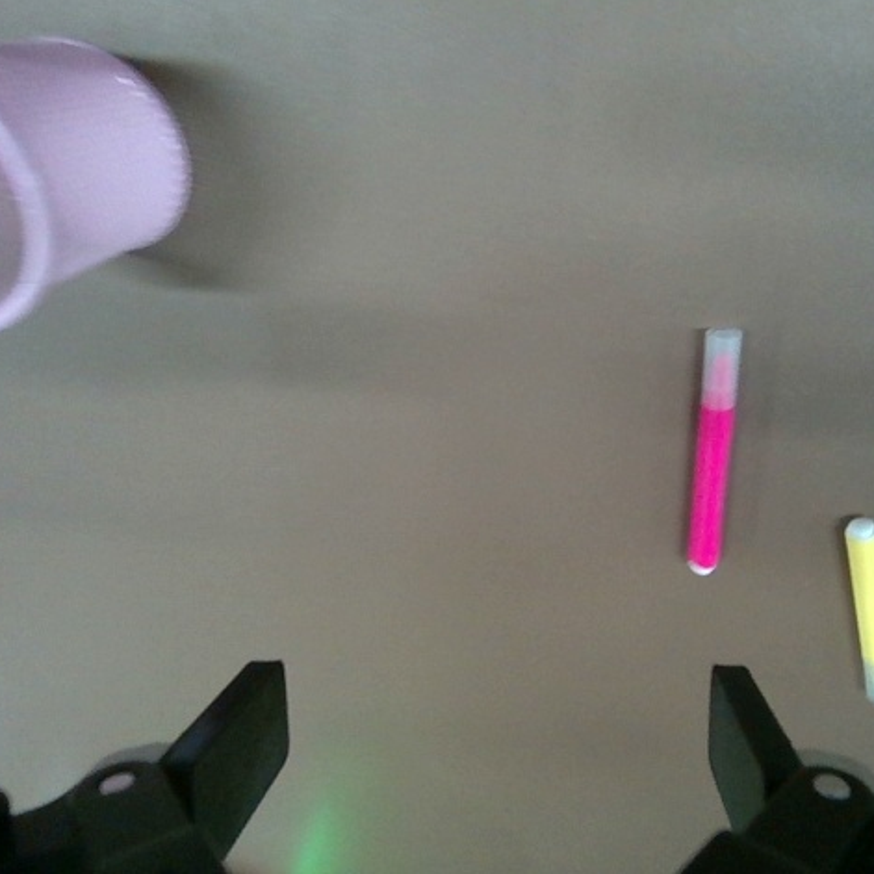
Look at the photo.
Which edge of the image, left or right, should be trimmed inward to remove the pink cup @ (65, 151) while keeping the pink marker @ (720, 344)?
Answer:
left
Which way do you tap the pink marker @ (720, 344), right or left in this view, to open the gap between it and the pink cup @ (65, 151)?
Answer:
right
